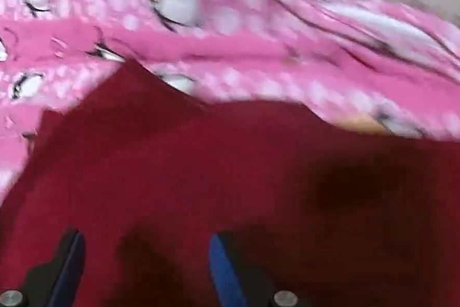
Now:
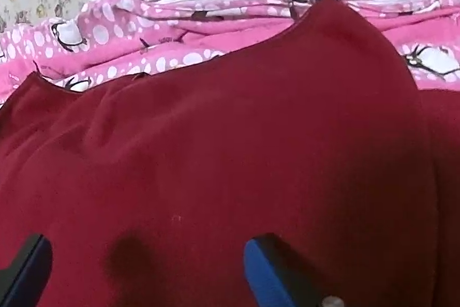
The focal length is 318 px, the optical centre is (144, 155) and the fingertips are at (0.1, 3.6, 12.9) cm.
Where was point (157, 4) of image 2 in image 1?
[326, 10]
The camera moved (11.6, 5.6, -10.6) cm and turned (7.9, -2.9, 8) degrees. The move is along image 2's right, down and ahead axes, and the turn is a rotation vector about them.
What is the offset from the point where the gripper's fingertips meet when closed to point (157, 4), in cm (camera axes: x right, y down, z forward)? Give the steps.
Match in image 1: (326, 10)
Lens distortion: too large to triangulate
Depth ≈ 30.3 cm
Right of the camera ≈ 1.3 cm
Down from the camera ≈ -15.6 cm
Offset = (right, down, depth) - fingertips = (1.3, -15.6, 30.3) - (0.1, 3.6, 12.9) = (1.2, -19.2, 17.4) cm
Between the fingers? no
